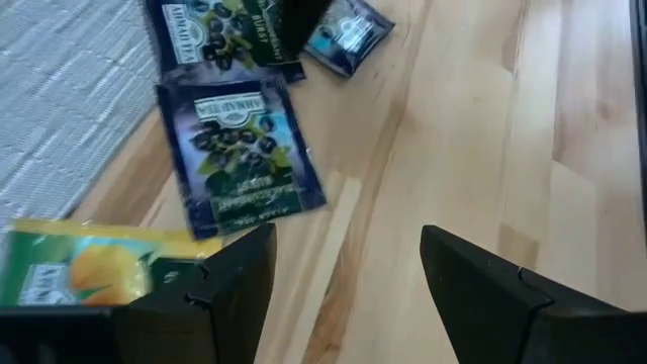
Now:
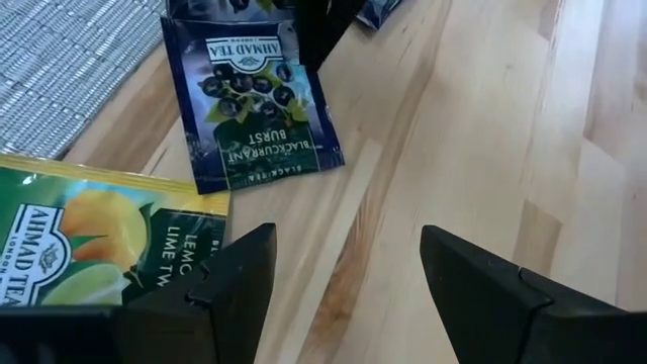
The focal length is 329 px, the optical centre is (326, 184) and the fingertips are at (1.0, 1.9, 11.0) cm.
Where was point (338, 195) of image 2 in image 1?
[322, 231]
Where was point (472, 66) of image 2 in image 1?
[442, 102]
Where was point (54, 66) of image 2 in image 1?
[59, 135]
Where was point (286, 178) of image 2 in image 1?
[273, 220]
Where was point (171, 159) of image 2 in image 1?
[167, 211]
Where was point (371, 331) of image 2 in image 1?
[361, 356]
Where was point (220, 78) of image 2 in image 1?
[209, 134]
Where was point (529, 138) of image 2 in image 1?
[501, 161]
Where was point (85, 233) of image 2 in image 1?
[90, 285]
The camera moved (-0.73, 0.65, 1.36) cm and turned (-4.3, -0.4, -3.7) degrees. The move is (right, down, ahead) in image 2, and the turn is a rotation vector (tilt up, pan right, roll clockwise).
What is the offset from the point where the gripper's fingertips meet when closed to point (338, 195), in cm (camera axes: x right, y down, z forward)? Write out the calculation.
Match in image 1: (322, 231)
Lens distortion: small
With the camera's turn undone = (322, 231) rotated by (4.3, 0.4, 3.7) degrees = (322, 206)
Shift in x = 322 - 338 = -16 px
Pixels from centre = 322 - 326 = -4 px
Depth = (focal length · move right - pixels from centre · move ahead) / shift = (329 · (-0.73) - (-4) · 1.36) / (-16) = (-240.17 - (-5.44)) / (-16) = -234.73 / (-16) = 14.7 cm
Right of the camera = (x - centre x) · depth / focal length = (338 - 326) · 14.7 / 329 = 0.5 cm
Down from the camera = (y - centre y) · depth / focal length = (195 - 184) · 14.7 / 329 = 0.5 cm
From the fingertips = (right, down, depth) - fingertips = (0.5, 0.5, 14.7) - (1.0, 1.9, 11.0) = (-0.5, -1.4, 3.7) cm
Is that point where the fingertips would close? no
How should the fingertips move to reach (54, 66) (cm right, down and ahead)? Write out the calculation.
Match in image 1: (59, 135)
Lens distortion: small
With the camera's turn undone = (59, 135) rotated by (4.3, 0.4, 3.7) degrees = (63, 92)
Shift in y = 92 - 66 = 26 px
Pixels from centre = 92 - 184 = -92 px
Depth = (focal length · move down - pixels from centre · move ahead) / shift = (329 · 0.65 - (-92) · 1.36) / 26 = (213.85 - (-125.12)) / 26 = 338.97 / 26 = 13.0 cm
Right of the camera ≈ -10.9 cm
Down from the camera ≈ -4.7 cm
From the fingertips = (right, down, depth) - fingertips = (-10.9, -4.7, 13.0) - (1.0, 1.9, 11.0) = (-11.9, -6.6, 2.0) cm
Is that point where the fingertips would close? no
